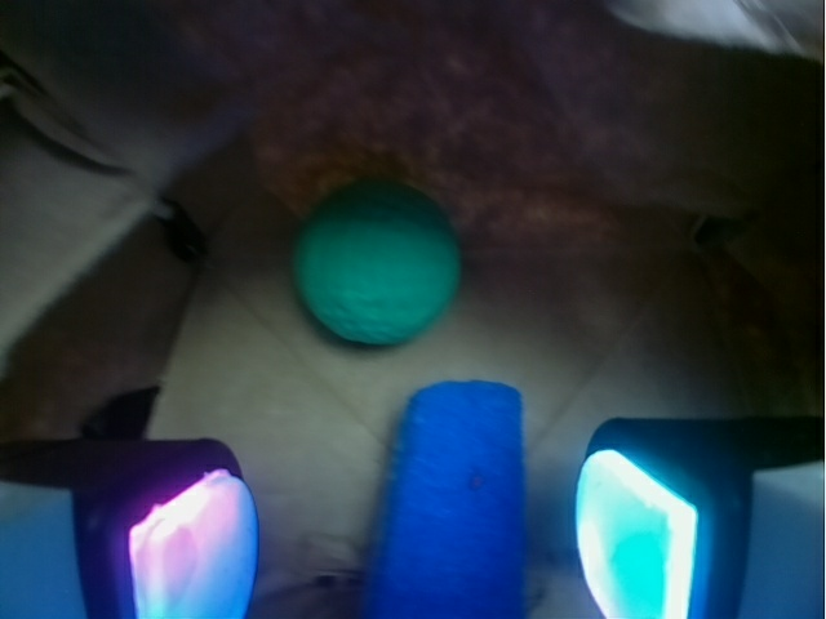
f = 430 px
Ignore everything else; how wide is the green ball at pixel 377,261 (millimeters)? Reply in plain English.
The green ball at pixel 377,261 is approximately 39mm in width.
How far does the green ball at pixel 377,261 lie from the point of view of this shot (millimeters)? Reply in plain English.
The green ball at pixel 377,261 is at a depth of 92mm.
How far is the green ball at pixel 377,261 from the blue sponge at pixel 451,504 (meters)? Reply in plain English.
In the real scene, the green ball at pixel 377,261 and the blue sponge at pixel 451,504 are separated by 0.050m, point to point.
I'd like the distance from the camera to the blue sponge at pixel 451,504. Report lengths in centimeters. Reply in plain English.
The z-distance from the camera to the blue sponge at pixel 451,504 is 7.7cm.
